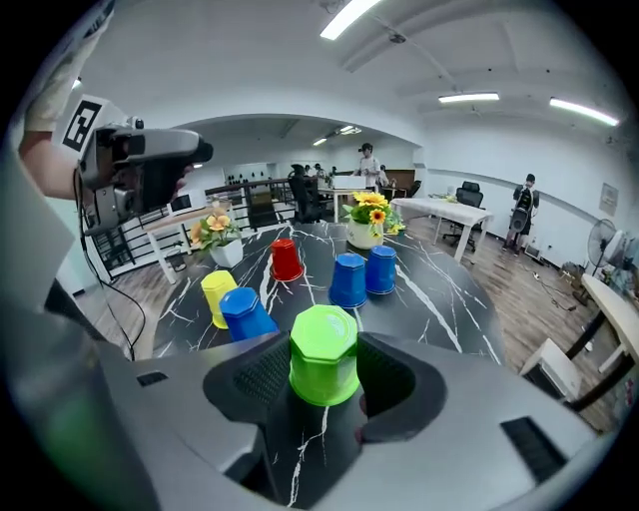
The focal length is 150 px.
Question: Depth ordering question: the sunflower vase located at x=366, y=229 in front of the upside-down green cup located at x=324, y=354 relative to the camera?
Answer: no

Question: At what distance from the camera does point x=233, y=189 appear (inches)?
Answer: 90.5 inches

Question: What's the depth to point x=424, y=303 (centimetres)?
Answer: 24.7 centimetres

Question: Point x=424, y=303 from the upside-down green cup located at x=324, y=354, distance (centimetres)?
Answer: 24.4 centimetres

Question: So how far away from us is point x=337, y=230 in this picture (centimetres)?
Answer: 62.2 centimetres

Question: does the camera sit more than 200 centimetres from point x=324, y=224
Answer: no

